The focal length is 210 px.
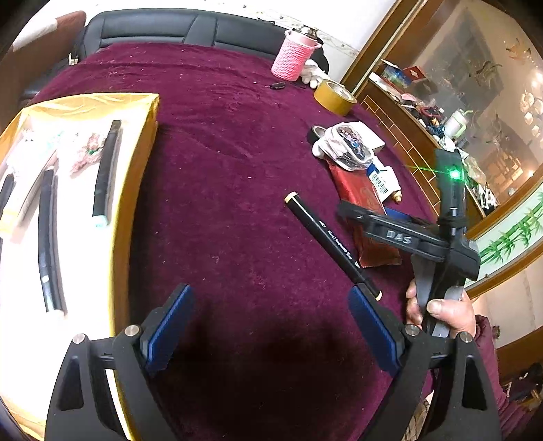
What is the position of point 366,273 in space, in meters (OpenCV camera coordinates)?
(0.107, 0.059, 0.217)

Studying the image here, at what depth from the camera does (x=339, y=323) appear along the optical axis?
6.68 inches

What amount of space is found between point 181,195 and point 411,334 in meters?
0.195

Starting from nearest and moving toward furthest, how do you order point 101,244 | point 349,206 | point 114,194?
point 101,244 < point 114,194 < point 349,206

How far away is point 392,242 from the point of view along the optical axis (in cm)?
16.1

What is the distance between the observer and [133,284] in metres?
0.124

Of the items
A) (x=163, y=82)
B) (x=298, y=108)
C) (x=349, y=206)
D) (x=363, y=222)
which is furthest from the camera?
(x=298, y=108)

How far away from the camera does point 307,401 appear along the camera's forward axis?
4.71 inches

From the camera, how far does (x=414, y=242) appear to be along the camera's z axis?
150mm

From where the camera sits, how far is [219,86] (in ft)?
1.090

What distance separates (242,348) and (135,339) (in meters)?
0.090

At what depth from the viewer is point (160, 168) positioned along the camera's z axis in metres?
0.187

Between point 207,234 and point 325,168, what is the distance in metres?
0.203

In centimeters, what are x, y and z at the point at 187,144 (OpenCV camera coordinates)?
(-9.6, -8.8, 22.0)

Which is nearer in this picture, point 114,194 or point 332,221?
point 114,194

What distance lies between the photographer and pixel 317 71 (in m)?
0.498

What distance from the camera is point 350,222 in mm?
248

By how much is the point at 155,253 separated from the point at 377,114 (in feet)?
4.561

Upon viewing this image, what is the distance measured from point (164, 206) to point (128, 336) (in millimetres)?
127

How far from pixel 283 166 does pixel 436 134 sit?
3.477ft

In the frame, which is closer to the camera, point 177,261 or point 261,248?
point 177,261

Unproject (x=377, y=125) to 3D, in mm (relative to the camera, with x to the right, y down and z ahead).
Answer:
(333, -300, 562)

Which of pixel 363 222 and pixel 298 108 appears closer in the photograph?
pixel 363 222
